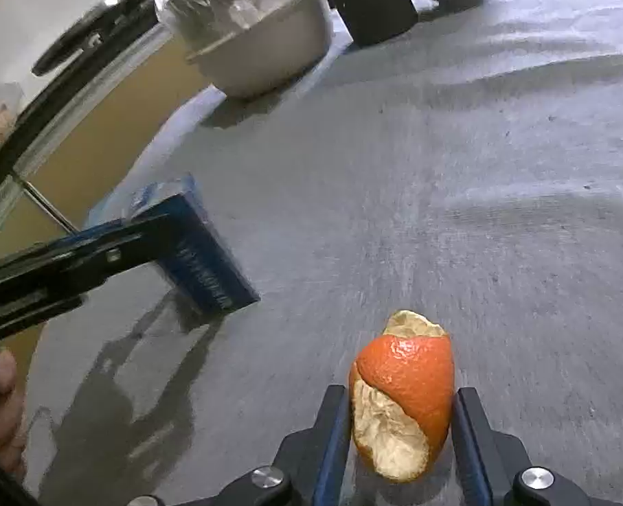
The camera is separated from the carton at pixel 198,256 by 20.6 centimetres.
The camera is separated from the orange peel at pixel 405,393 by 10.2 centimetres.
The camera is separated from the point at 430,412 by 10.0 centimetres.
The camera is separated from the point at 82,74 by 53.1 centimetres.
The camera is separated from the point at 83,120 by 54.8 centimetres.
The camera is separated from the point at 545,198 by 17.0 centimetres.
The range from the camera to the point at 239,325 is 22.2 centimetres.
